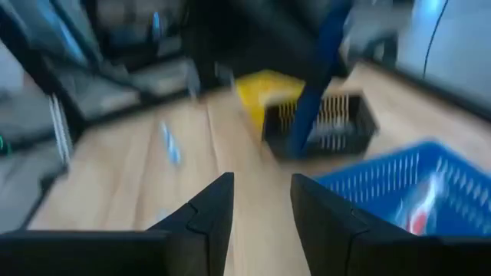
Straight-line range from the fingertips to the yellow bin near (x=266, y=88): 45 centimetres.
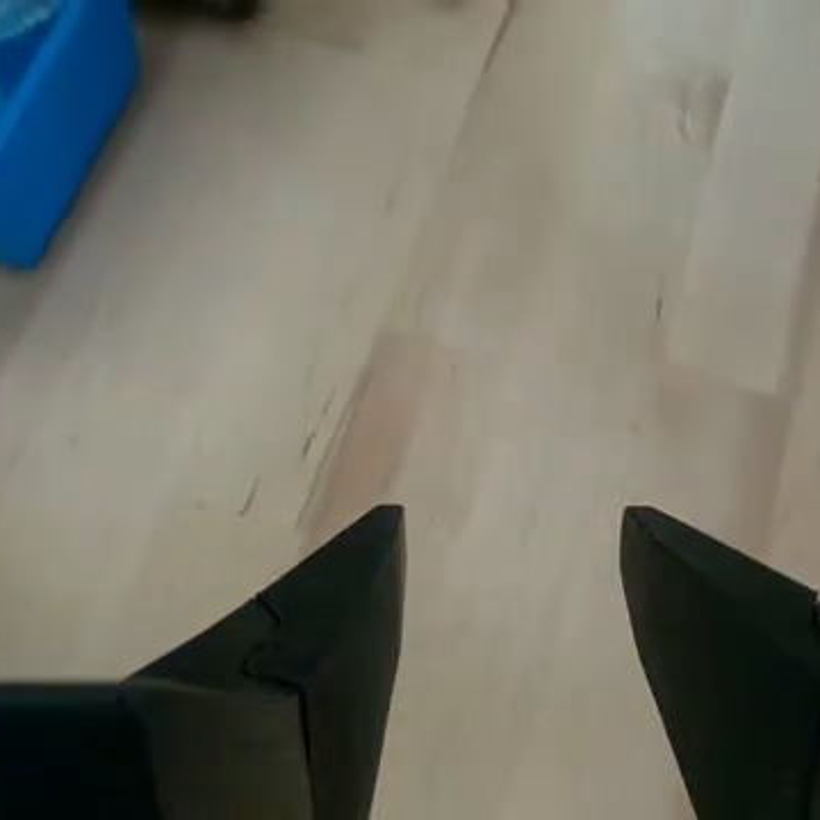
Straight-line range from the fingertips to the blue bin near (x=67, y=69): 20 centimetres.
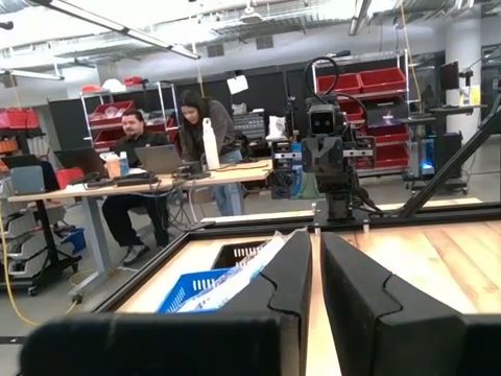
Straight-line range from the fingertips to the blue bin near (x=193, y=282): 42 centimetres.
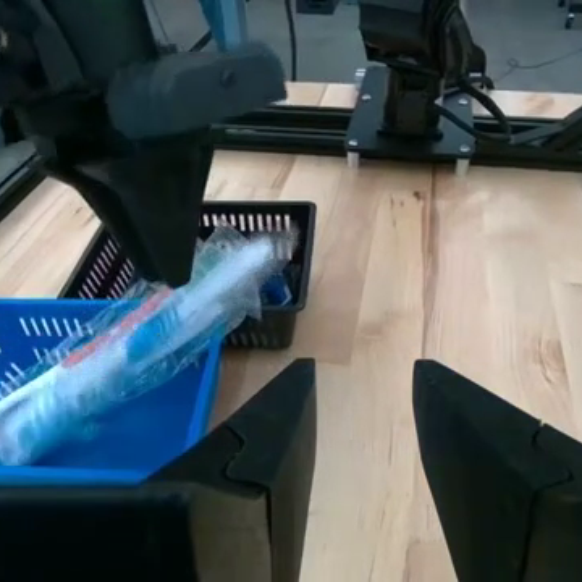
Straight-line range from the fingertips to the black bin near (x=105, y=272): 30 centimetres.
